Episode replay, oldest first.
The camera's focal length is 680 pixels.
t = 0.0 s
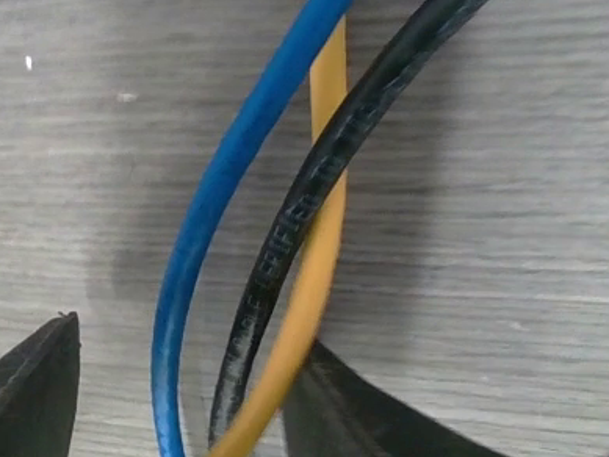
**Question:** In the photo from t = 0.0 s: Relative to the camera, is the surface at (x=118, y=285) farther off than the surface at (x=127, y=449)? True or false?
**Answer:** false

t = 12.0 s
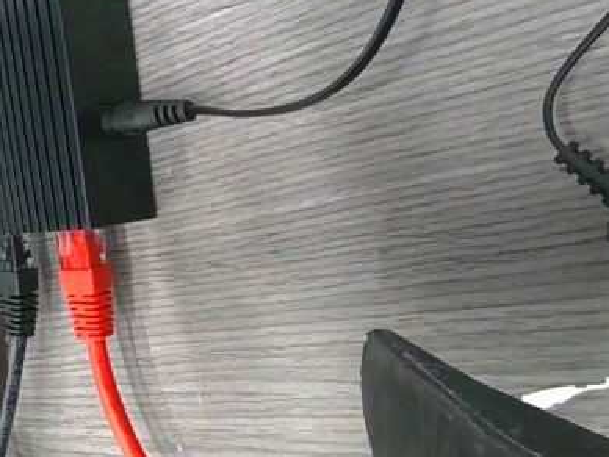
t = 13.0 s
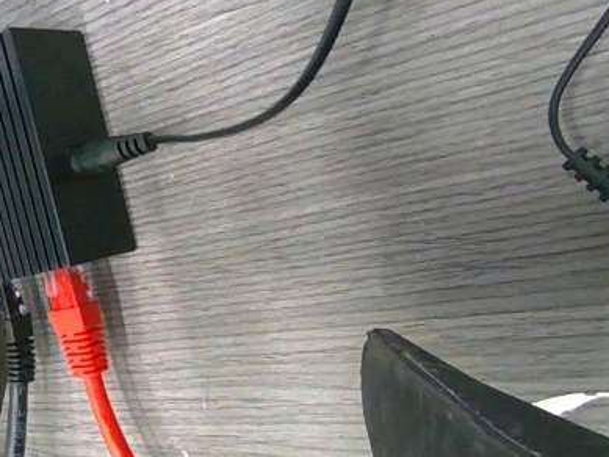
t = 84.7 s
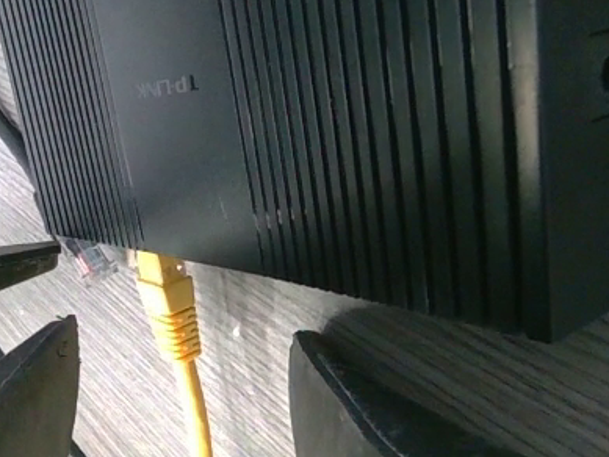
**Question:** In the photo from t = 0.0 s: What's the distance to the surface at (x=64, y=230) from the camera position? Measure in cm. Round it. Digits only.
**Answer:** 15

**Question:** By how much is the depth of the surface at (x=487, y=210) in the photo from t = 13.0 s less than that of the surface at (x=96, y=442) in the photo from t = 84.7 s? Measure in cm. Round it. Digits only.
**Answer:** 12

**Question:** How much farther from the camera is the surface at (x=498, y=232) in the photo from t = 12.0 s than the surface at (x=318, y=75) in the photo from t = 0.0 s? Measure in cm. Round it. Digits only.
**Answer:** 4

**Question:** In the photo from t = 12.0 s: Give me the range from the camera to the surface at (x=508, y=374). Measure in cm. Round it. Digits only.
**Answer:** 16

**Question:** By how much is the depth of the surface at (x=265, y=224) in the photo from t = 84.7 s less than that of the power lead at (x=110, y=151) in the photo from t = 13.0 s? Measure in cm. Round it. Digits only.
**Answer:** 7

